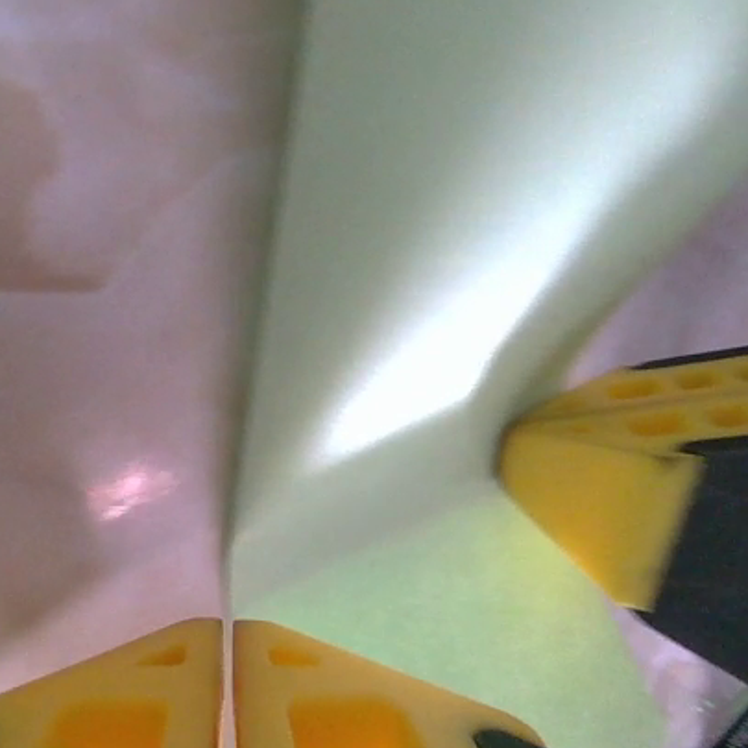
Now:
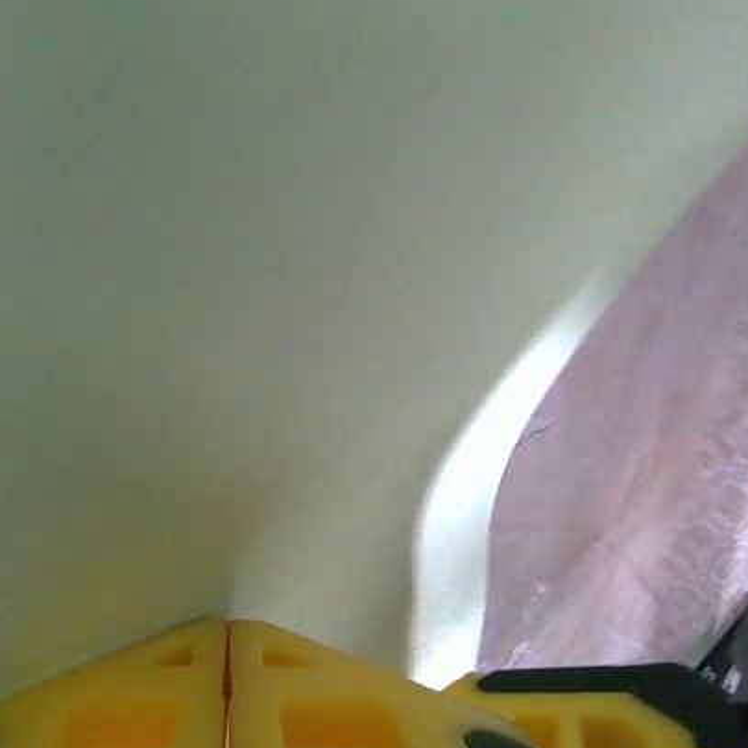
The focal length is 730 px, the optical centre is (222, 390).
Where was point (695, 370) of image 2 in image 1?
hidden
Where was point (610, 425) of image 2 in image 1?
hidden
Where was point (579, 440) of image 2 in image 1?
hidden
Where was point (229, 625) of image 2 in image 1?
on the gripper
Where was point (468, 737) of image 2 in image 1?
on the gripper
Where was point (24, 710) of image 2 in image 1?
on the gripper
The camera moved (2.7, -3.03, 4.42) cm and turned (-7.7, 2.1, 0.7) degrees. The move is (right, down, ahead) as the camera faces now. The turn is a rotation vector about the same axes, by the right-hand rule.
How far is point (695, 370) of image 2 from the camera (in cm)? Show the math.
Same point in image 1: hidden, so can't triangulate
Depth ≈ 18.9 cm
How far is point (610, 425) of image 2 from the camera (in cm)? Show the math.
Same point in image 1: hidden, so can't triangulate
Depth ≈ 16.4 cm
